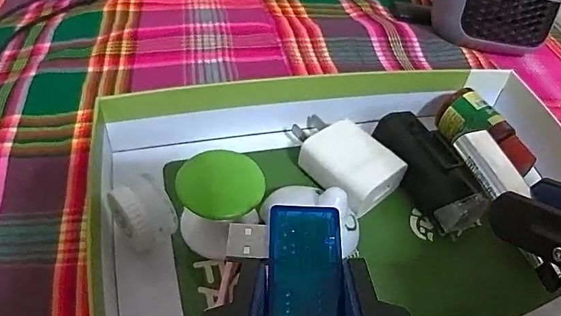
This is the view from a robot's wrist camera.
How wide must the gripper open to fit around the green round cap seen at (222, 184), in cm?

3.3 cm

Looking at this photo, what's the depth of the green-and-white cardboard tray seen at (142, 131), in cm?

18.9 cm

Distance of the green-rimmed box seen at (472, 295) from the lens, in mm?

168 mm

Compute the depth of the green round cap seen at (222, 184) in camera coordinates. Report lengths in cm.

15.3 cm

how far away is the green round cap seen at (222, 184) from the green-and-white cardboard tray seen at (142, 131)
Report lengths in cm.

6.3 cm

